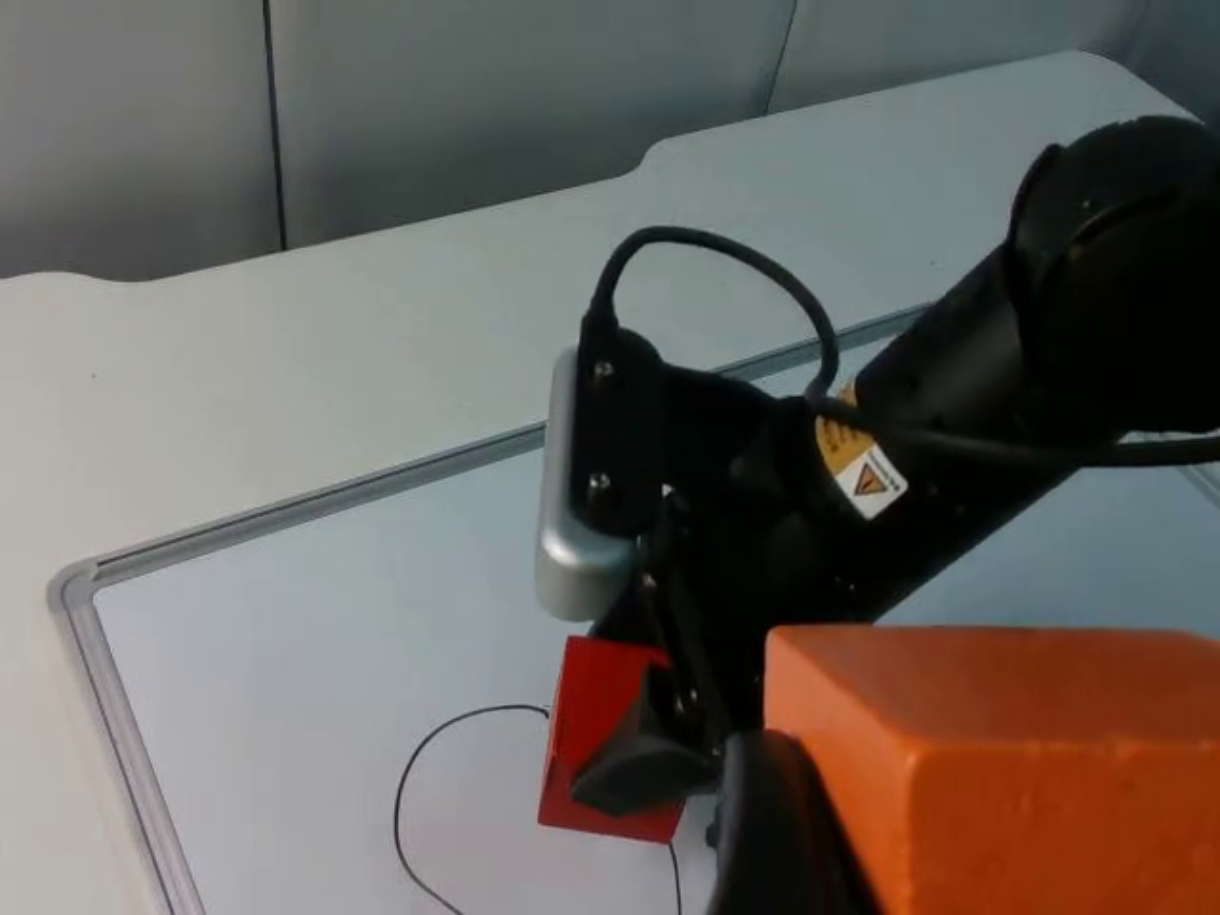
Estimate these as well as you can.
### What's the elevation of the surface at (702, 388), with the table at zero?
It's 21.7 centimeters up.

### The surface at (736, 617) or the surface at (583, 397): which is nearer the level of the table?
It's the surface at (736, 617).

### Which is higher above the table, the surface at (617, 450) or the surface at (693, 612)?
It's the surface at (617, 450).

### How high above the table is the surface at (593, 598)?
It's 21.7 centimeters up.

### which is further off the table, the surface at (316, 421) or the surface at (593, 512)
The surface at (593, 512) is higher.

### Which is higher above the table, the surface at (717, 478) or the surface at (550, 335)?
It's the surface at (717, 478).

